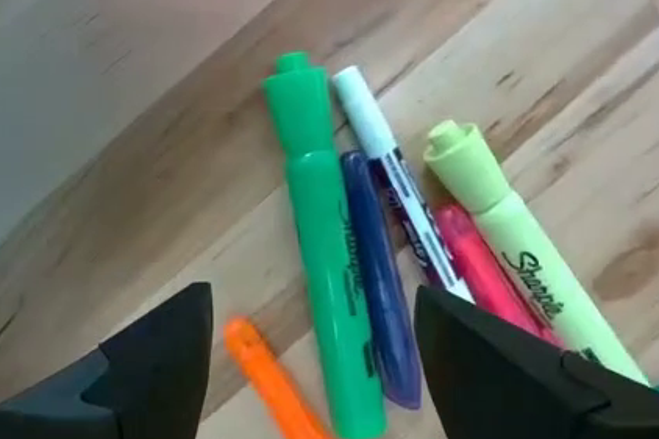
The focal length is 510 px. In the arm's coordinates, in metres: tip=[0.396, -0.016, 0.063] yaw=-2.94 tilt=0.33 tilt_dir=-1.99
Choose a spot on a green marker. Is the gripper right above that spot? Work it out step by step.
Green marker: pixel (324, 264)
Where the gripper would land: (274, 267)
Gap right in the picture ≈ 0.013 m
Gap up in the picture ≈ 0.002 m
Picture right, in the arm's axes = (cos(yaw), sin(yaw)) = (cos(-2.94), sin(-2.94)) = (-0.980, -0.200)
Picture up, in the arm's axes = (-sin(yaw), cos(yaw)) = (0.200, -0.980)
Move = gap right × picture right + gap up × picture up = 0.013 × (-0.980, -0.200) + 0.002 × (0.200, -0.980) = (-0.012, -0.005) m
New position = tip + move = (0.396, -0.016) + (-0.012, -0.005) = (0.384, -0.021) m
Length of the move = √((-0.012)² + (-0.005)²) = 0.013 m
Lined up (within 0.02 m)? 0.013 < 0.02, so yes
